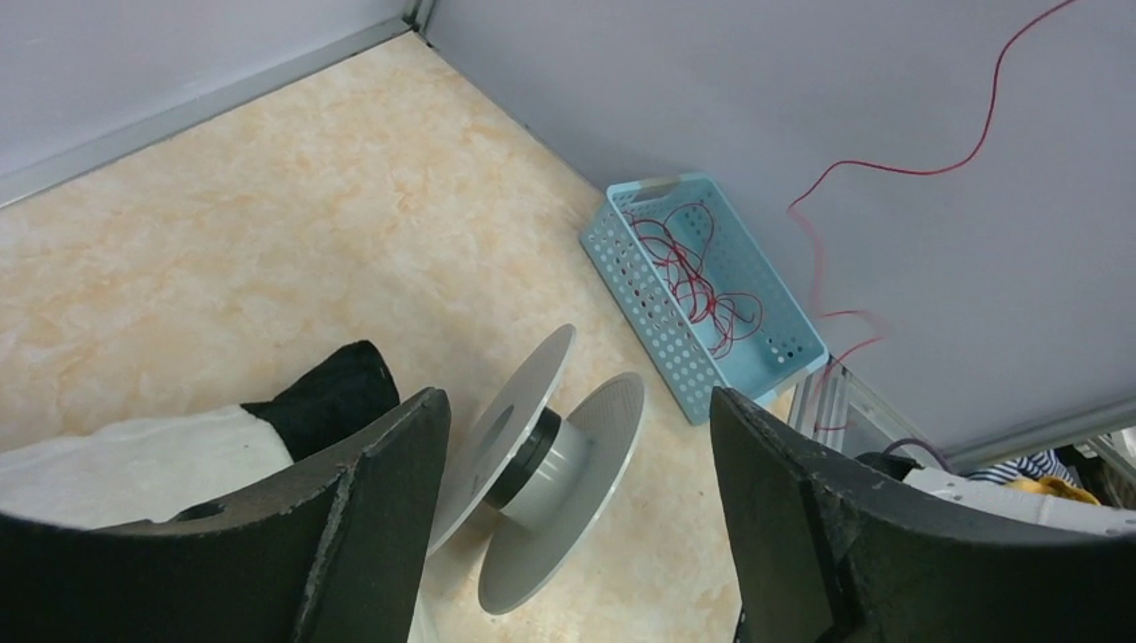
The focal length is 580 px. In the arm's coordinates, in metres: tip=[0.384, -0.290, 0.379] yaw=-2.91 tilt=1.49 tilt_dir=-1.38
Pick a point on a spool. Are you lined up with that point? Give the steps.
Spool: pixel (537, 465)
Going straight down, the gripper lands at: (346, 604)
Gap right in the image ≈ 0.088 m
Gap up in the image ≈ 0.075 m
Image right, in the arm's axes = (cos(yaw), sin(yaw)) = (cos(-2.91), sin(-2.91)) = (-0.973, -0.230)
Image up, in the arm's axes = (-sin(yaw), cos(yaw)) = (0.230, -0.973)
Move = gap right * image right + gap up * image up = 0.088 * (-0.973, -0.230) + 0.075 * (0.230, -0.973) = (-0.068, -0.093) m
New position = tip + move = (0.384, -0.290) + (-0.068, -0.093) = (0.316, -0.383) m
Distance to move = sqrt((-0.068)^2 + (-0.093)^2) = 0.115 m
Lined up (within 0.02 m)? 0.115 >= 0.02, so no
